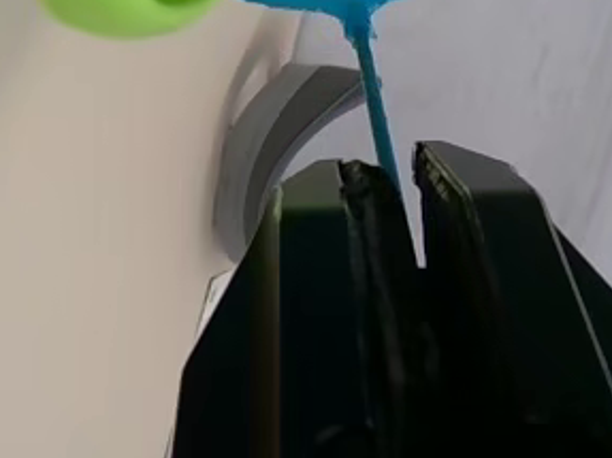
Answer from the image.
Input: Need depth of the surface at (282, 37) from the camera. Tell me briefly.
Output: In this image, the depth of the surface at (282, 37) is roughly 619 millimetres.
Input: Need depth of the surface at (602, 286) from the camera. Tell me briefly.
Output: In this image, the depth of the surface at (602, 286) is roughly 67 millimetres.
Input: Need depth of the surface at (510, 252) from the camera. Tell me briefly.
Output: In this image, the depth of the surface at (510, 252) is roughly 67 millimetres.
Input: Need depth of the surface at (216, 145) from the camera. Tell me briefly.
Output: In this image, the depth of the surface at (216, 145) is roughly 549 millimetres.
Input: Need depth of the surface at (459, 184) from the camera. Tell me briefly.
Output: In this image, the depth of the surface at (459, 184) is roughly 75 millimetres.
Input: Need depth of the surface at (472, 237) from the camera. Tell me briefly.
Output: In this image, the depth of the surface at (472, 237) is roughly 69 millimetres.
